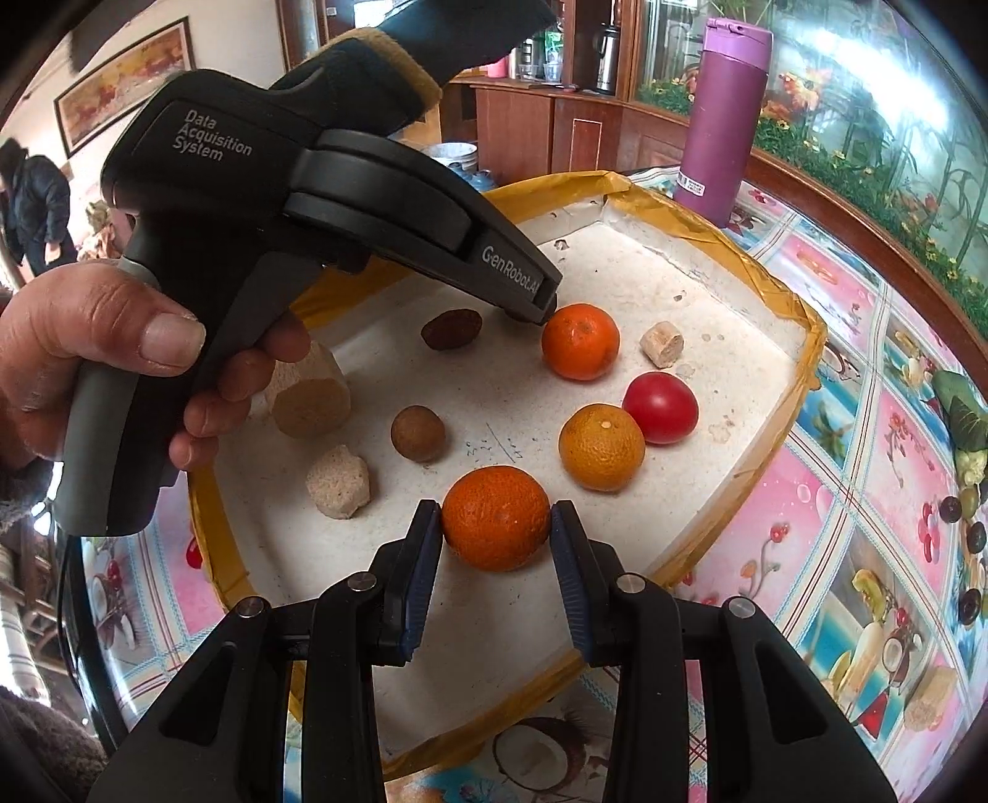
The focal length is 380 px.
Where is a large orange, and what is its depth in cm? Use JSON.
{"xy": [495, 511], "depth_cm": 11.1}
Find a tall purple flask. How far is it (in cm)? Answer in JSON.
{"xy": [732, 138], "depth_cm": 21.3}
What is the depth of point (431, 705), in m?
0.099
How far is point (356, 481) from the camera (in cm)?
13.0
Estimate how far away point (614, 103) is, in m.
0.907
